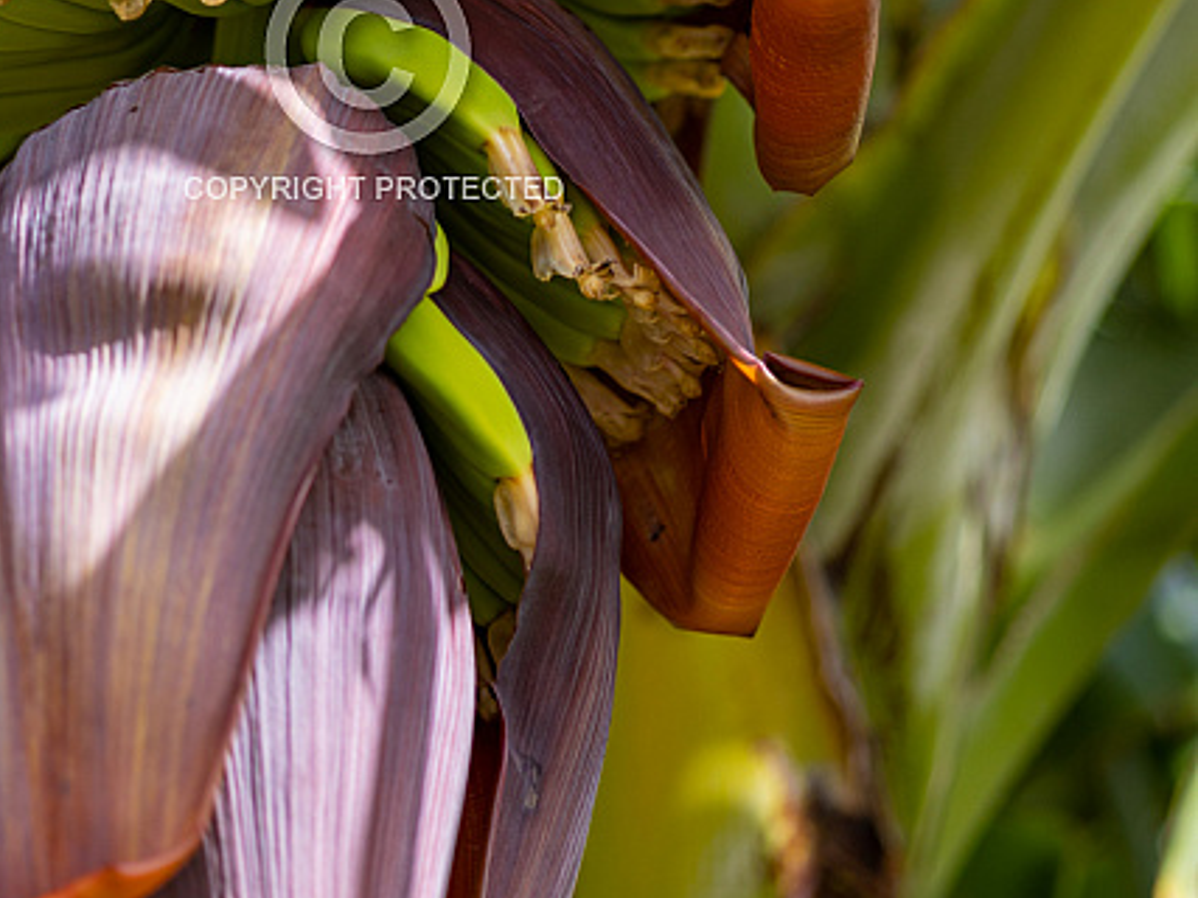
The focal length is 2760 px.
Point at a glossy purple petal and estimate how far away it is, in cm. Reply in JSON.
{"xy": [147, 456], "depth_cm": 51.1}
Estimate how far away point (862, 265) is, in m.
0.866
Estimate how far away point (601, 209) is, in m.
0.585
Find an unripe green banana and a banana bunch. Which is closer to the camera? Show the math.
Unripe green banana: at (472, 436), depth ~ 56.3 cm
Banana bunch: at (88, 23), depth ~ 65.8 cm
Comparison: 56.3 < 65.8
Answer: unripe green banana
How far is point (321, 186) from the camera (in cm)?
55.8
